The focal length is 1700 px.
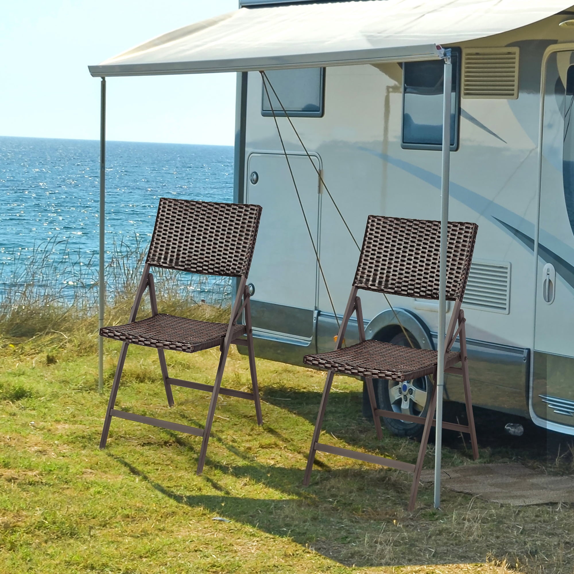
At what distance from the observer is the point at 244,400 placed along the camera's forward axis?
10817 mm

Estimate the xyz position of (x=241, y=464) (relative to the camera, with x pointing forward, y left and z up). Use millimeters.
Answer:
(8438, 224, -879)

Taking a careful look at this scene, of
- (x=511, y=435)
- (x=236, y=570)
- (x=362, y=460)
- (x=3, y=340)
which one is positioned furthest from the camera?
(x=3, y=340)

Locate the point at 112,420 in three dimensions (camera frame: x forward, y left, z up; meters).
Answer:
(9.57, 0.98, -0.75)

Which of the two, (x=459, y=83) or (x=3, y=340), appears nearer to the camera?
(x=459, y=83)

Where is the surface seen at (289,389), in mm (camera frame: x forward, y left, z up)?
(11381, -16, -688)

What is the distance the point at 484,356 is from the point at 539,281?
688mm

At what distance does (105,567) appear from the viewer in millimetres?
6108

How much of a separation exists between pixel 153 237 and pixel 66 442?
4.44 ft

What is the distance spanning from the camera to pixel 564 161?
7874mm

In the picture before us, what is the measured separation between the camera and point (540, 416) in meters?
8.11

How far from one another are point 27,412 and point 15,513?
2.90m

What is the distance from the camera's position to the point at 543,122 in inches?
315

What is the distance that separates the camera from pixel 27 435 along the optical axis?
8.93 metres

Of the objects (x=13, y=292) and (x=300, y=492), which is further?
(x=13, y=292)

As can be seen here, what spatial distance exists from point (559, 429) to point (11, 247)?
43.3m

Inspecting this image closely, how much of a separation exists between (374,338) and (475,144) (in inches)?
60.8

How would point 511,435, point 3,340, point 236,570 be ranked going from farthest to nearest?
point 3,340
point 511,435
point 236,570

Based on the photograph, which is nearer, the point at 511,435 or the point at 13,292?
the point at 511,435

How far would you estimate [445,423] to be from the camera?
27.4 ft

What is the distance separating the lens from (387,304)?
375 inches

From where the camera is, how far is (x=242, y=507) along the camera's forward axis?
24.1 feet

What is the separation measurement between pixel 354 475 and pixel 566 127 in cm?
194
